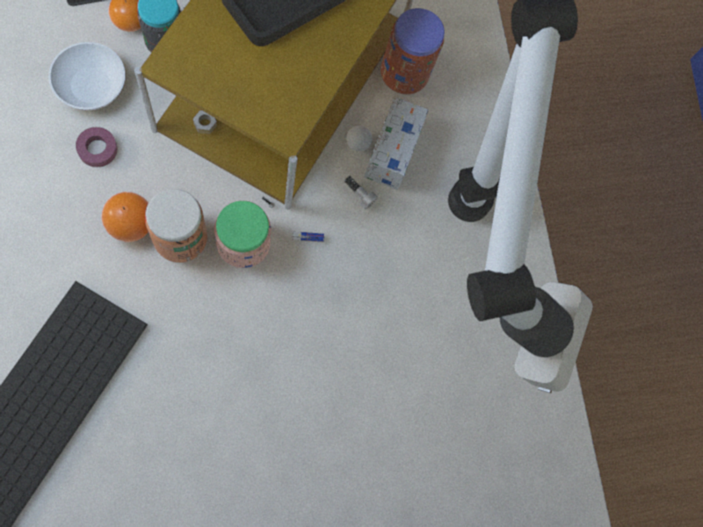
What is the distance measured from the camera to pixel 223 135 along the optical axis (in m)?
1.389

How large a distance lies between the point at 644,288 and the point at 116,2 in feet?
4.887

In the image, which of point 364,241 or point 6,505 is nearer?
point 6,505

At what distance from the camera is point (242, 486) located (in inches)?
49.59

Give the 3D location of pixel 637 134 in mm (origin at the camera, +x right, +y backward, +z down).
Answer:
(782, -2317, -352)

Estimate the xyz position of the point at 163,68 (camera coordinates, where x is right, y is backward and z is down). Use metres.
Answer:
(-0.267, -1.202, -0.277)

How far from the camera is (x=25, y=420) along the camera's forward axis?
1.235 meters

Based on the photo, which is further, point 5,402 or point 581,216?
point 581,216

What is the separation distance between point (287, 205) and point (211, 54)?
10.74 inches

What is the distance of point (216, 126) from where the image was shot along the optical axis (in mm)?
1392

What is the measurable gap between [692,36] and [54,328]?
1972 mm

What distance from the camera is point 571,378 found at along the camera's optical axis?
1.358m

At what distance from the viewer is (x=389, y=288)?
1.365m

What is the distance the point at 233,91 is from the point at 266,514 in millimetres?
619

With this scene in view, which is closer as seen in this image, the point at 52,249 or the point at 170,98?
the point at 52,249

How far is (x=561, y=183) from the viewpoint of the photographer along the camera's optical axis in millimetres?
2254

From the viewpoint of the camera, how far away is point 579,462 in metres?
1.324
